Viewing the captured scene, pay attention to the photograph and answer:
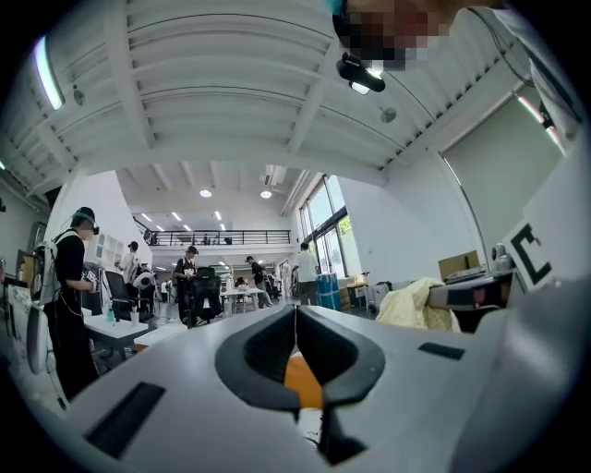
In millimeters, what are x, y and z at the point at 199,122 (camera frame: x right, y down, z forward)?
(-1160, -1377, 1192)

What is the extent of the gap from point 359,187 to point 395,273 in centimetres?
215.6

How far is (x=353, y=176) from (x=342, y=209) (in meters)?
2.04

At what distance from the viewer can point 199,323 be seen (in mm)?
2006

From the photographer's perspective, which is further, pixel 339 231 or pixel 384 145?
pixel 339 231

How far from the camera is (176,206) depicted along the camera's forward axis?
5373mm

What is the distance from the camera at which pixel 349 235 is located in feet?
13.54

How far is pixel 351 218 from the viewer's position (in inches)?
137.93

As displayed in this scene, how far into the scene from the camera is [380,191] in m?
2.62

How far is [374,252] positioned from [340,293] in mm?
1284

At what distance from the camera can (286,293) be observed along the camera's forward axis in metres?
7.24

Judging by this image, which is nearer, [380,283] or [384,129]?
[384,129]

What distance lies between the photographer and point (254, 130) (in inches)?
59.09

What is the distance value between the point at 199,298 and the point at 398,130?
13.734 ft

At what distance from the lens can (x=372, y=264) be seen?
293.2 cm

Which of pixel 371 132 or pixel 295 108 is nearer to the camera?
pixel 295 108

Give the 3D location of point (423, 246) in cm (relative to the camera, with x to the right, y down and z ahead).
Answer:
(218.7, 16.7, 190.4)

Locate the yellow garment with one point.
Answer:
(420, 306)
